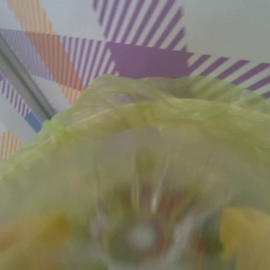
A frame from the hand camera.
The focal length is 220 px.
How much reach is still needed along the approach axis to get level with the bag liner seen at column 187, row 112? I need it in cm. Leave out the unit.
9.5
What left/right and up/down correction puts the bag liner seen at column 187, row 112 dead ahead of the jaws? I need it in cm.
right: 3.5 and up: 1.2
